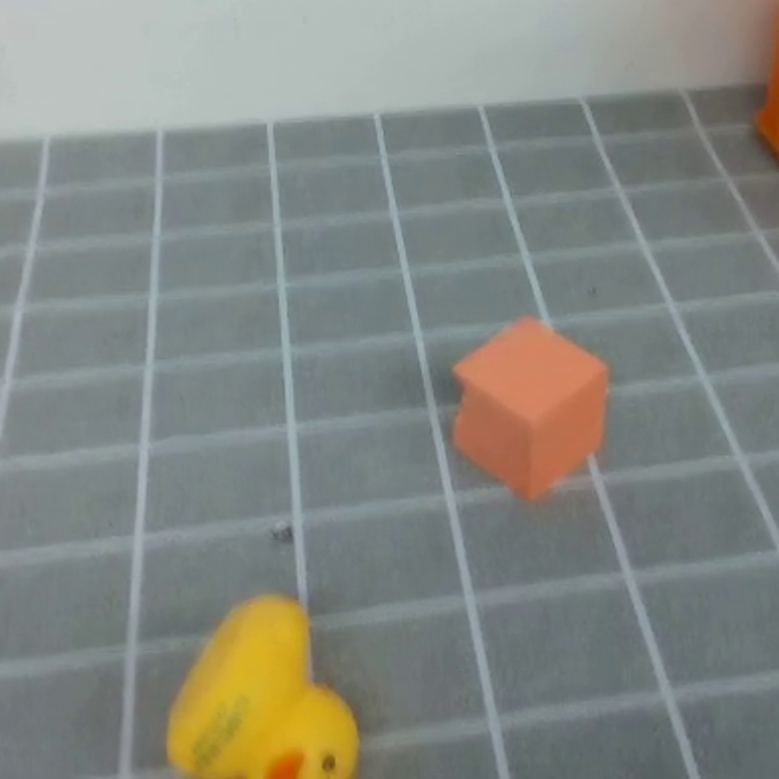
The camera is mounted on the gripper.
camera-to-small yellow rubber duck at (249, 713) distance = 29.6 cm
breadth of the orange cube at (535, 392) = 5.5 cm
